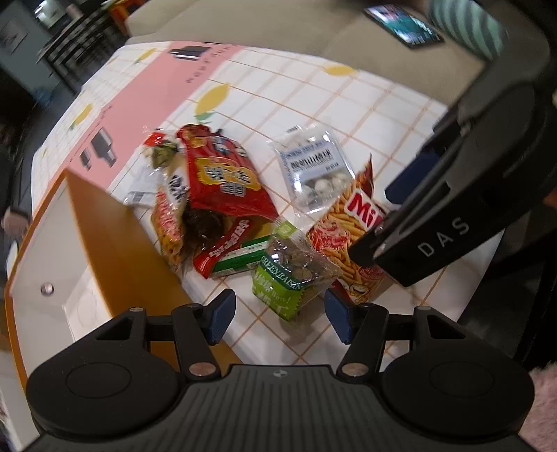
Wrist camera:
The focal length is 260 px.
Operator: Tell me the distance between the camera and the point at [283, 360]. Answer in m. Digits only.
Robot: 0.201
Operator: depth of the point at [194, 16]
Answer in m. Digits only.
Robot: 0.547
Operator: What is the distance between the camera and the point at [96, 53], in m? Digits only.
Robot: 2.276
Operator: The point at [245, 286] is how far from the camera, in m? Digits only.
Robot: 0.231
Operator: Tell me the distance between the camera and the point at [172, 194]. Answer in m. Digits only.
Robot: 0.219
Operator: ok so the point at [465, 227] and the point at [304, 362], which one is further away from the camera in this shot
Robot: point at [304, 362]
